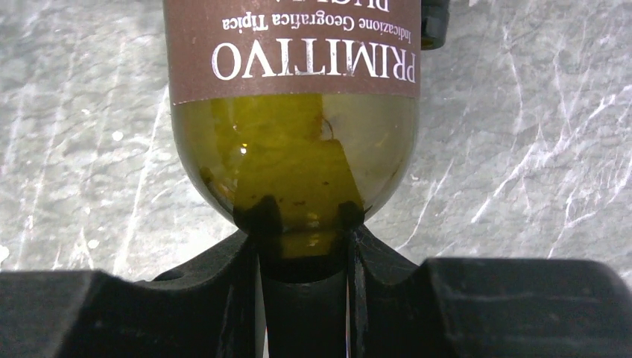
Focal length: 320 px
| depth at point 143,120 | 10.0 in |
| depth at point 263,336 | 4.6 in |
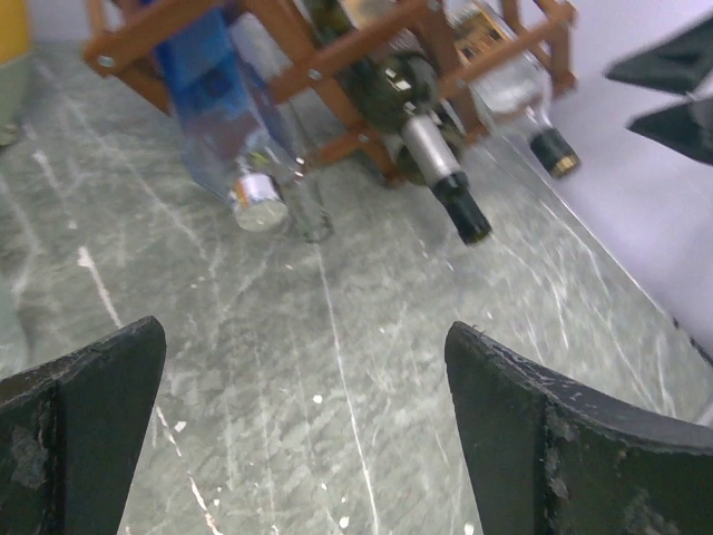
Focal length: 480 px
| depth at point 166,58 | 13.3 in |
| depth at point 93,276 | 15.1 in |
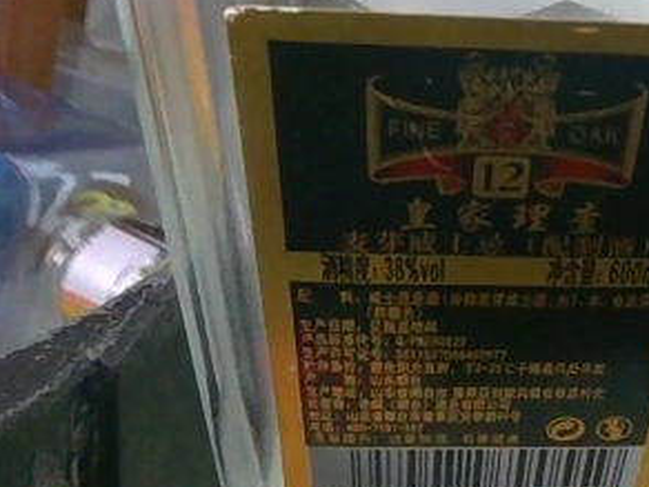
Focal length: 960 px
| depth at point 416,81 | 3.2 in |
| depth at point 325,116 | 3.3 in |
